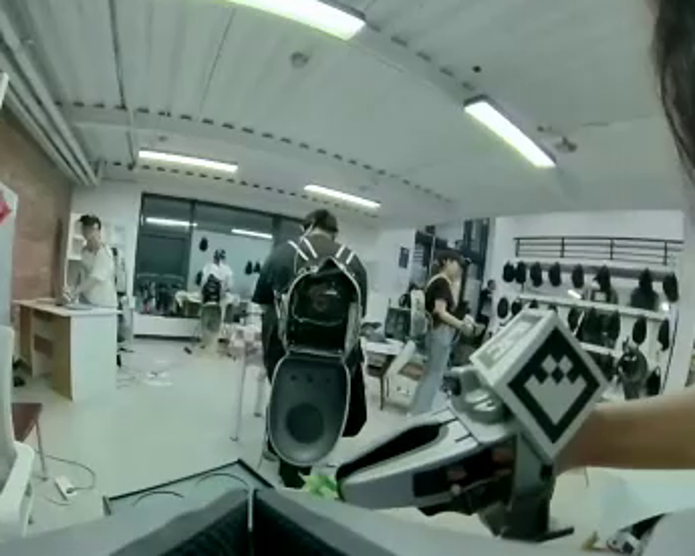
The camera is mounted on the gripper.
range the surface at 51,371 to the surface at 200,113: 2.90 m
the surface at 51,371 camera range: 1.64 m
spatial distance the surface at 254,121 to the surface at 166,119: 0.93 m
depth to the surface at 55,194: 2.56 m
the surface at 200,113 depth (from camera): 2.78 m
range to the surface at 254,121: 3.01 m
true distance the surface at 220,113 to the surface at 55,194: 2.23 m
